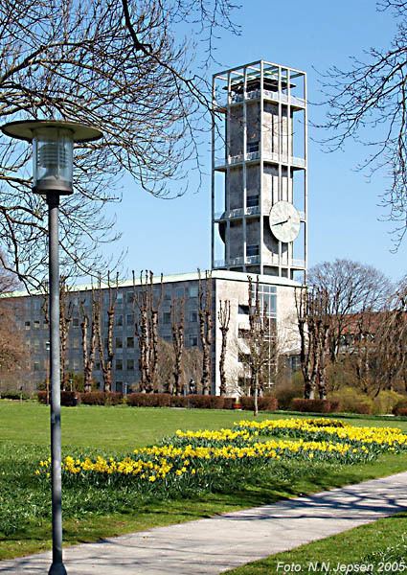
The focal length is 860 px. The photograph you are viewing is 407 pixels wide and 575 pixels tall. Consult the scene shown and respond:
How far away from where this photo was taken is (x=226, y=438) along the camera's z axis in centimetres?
1875

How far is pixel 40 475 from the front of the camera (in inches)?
504

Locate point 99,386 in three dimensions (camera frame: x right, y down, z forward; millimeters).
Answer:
(-9384, 8911, 76875)

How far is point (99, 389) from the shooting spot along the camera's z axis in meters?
76.6

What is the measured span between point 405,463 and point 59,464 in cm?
1182

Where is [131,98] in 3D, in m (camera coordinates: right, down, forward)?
(-1.00, -2.64, 11.94)

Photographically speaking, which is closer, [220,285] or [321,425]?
[321,425]

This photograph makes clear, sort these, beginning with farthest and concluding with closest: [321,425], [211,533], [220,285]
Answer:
[220,285], [321,425], [211,533]

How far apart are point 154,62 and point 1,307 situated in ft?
163

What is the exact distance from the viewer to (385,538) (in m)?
8.66

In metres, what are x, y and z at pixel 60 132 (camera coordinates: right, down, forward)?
(-1.09, -1.18, 6.52)

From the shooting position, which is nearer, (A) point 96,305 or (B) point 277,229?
(A) point 96,305

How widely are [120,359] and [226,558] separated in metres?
69.5

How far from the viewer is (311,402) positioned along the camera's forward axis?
4119 centimetres

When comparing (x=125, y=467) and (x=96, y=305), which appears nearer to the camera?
(x=125, y=467)

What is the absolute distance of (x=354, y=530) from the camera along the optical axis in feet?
30.5

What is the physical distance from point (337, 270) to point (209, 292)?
506 inches

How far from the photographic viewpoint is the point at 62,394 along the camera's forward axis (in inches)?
1784

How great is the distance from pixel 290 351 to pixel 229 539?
193 ft

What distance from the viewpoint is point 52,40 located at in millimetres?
11531

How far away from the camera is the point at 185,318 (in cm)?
7200

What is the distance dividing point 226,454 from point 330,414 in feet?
82.1

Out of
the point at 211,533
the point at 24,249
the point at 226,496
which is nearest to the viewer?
the point at 211,533
